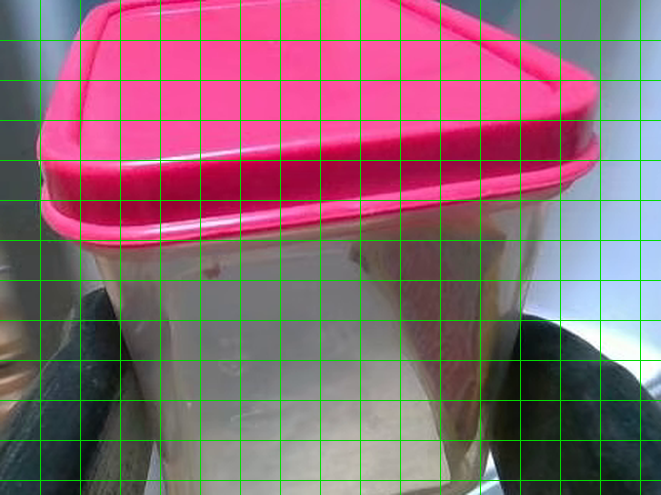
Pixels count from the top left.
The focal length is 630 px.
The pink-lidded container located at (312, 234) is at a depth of 66 millimetres.
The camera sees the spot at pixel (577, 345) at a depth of 86 millimetres.
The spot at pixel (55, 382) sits 68 millimetres from the camera.
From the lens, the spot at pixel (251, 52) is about 99 millimetres away.
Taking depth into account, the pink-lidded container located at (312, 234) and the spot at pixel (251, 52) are 45 millimetres apart.
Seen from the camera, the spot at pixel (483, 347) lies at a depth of 85 millimetres.
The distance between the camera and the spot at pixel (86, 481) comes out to 59 millimetres.
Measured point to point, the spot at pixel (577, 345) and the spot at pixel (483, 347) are 12 millimetres apart.
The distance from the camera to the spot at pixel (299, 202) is 65 millimetres.
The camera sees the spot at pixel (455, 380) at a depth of 89 millimetres.
